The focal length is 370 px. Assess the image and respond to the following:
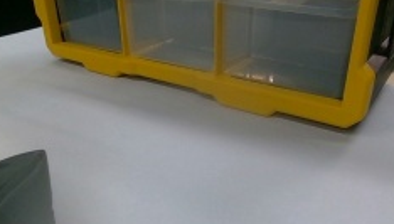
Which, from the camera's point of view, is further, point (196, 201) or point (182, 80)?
point (182, 80)

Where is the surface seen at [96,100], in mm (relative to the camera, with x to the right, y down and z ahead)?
(-100, -11, 366)

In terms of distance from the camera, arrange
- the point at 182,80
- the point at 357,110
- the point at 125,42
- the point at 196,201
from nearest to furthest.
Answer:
the point at 196,201, the point at 357,110, the point at 182,80, the point at 125,42

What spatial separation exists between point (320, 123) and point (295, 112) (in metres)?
0.02

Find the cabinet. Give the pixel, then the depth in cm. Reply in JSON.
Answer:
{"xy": [219, 22], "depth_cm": 33.1}

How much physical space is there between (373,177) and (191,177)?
12.1cm

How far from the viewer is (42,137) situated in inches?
11.84

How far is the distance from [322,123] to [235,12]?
12.1 cm

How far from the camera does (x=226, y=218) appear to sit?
209 millimetres

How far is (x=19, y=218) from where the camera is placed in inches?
2.94

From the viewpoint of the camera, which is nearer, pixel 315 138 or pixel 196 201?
pixel 196 201

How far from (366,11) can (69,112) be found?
0.26m

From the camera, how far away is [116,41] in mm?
419

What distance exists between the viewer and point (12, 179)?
2.95 inches

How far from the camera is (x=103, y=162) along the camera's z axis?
265mm

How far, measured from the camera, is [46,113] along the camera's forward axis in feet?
1.11

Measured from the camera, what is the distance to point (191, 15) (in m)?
0.35

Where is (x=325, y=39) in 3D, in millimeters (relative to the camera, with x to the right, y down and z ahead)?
(99, -55, 286)
